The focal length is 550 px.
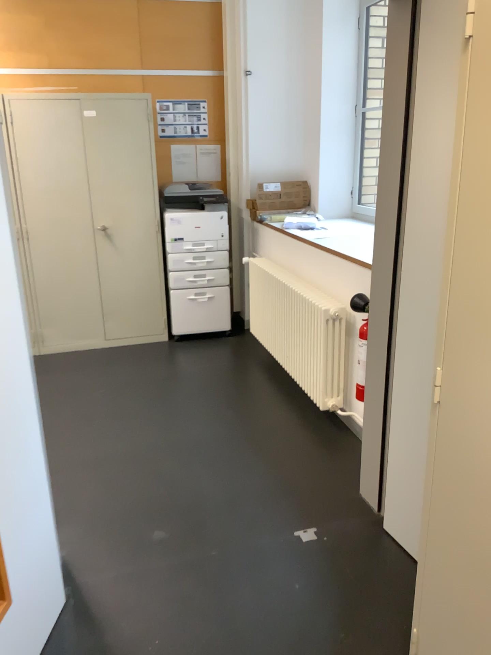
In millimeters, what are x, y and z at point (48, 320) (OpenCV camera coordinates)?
(-1520, -4, 4254)

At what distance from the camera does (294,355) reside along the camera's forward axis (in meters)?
3.40

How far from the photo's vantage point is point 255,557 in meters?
2.10

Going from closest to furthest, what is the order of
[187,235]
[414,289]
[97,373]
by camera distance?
[414,289], [97,373], [187,235]

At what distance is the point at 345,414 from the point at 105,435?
4.34 feet

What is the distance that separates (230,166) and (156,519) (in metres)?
3.15

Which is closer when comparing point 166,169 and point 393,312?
point 393,312

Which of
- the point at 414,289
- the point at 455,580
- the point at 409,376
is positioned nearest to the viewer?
the point at 455,580

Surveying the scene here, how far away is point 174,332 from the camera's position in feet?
14.7

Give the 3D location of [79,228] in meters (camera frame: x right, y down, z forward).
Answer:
(-1.24, -0.70, 4.13)

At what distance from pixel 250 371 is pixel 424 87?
8.15ft

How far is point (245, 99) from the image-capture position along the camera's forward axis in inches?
168

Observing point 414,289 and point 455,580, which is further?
point 414,289

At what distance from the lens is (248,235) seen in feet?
15.1

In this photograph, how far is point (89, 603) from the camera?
1904 millimetres

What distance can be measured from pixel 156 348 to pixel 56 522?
2.19m

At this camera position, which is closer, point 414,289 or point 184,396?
point 414,289

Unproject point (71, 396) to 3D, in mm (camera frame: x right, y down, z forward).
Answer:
(-1114, 492, 3533)

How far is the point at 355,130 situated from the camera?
4.29 m

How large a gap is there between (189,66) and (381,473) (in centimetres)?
363

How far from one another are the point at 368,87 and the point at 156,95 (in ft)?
5.55

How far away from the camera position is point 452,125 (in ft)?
3.76

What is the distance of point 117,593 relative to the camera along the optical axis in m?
1.94
